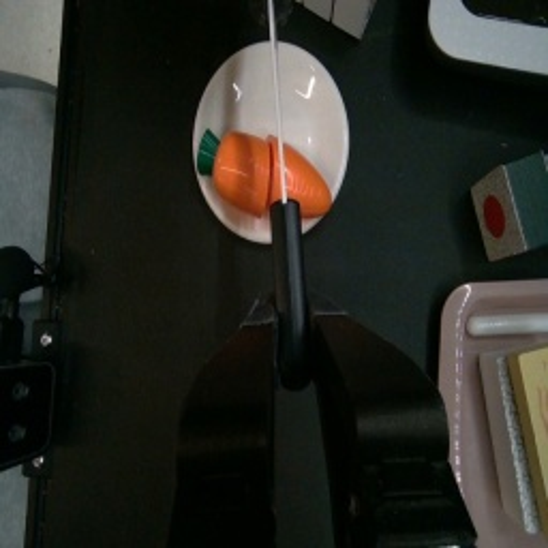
Input: which is nearer, the spot at pixel (510, 384) or the spot at pixel (504, 159)
Output: spot at pixel (510, 384)
Input: Quick check: how far is the spot at pixel (185, 71) from the spot at pixel (97, 39) in cm? A rough figure will do. Number only.
Output: 8
Input: How far does the camera sit from the spot at pixel (183, 240) in cm? A rough figure will do. Number only.
Output: 25
